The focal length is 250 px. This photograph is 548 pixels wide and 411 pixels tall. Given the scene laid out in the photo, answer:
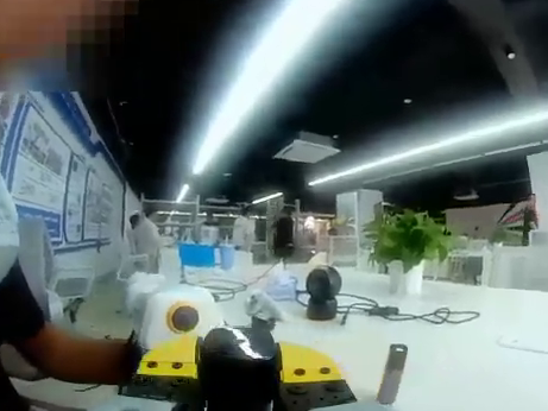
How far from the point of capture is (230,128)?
148.34 inches

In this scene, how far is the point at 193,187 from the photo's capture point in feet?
19.31

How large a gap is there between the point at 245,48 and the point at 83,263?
3.28m

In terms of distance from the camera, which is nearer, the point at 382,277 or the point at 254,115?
the point at 382,277

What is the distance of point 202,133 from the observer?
388.8 centimetres

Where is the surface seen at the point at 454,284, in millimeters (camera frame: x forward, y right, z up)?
(922, 870, -352)

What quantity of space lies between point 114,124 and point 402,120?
447.4 centimetres

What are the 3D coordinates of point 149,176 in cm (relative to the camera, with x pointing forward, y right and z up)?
(559.9, -303.7, 75.1)

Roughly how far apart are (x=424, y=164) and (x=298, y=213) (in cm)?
298.5

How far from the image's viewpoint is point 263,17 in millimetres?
1724

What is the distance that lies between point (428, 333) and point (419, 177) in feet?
18.04

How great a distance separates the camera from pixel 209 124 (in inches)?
141.59

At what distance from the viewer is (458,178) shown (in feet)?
14.93

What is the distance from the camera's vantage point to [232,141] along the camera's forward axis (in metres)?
4.36

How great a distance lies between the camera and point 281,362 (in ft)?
0.27

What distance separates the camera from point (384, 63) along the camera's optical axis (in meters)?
2.23

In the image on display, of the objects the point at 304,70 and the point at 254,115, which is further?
the point at 254,115

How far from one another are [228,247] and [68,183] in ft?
7.00

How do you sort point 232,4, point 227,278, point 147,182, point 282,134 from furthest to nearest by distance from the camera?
point 147,182, point 282,134, point 232,4, point 227,278

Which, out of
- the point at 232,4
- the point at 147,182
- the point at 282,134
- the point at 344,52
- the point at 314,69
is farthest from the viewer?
the point at 147,182

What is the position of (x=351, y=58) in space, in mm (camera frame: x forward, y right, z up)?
(2245, 849, 1550)

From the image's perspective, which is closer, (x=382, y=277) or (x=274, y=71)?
(x=382, y=277)

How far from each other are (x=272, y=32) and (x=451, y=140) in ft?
10.92
